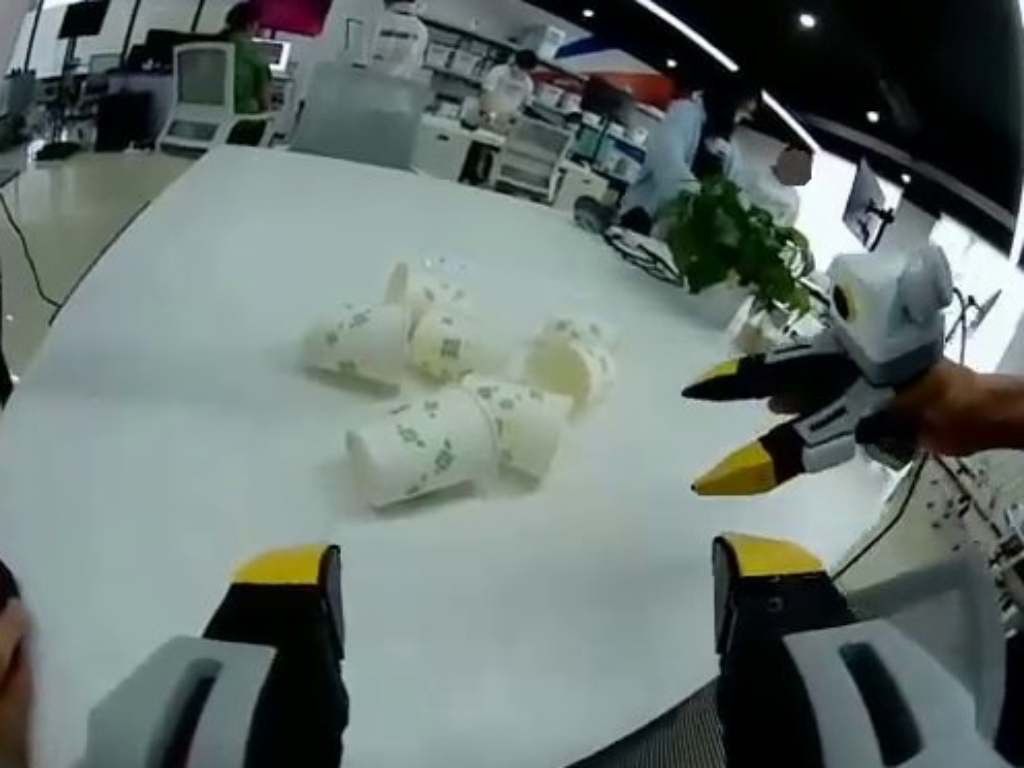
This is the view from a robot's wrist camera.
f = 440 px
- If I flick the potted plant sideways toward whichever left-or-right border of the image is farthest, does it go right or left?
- left
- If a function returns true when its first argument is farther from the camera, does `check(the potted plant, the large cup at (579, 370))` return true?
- yes
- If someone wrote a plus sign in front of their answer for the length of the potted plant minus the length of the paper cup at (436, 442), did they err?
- no
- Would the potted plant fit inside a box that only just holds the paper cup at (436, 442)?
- no
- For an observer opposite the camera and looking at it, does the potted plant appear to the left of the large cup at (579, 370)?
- yes
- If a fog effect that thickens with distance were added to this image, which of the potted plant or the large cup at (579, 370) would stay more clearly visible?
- the large cup
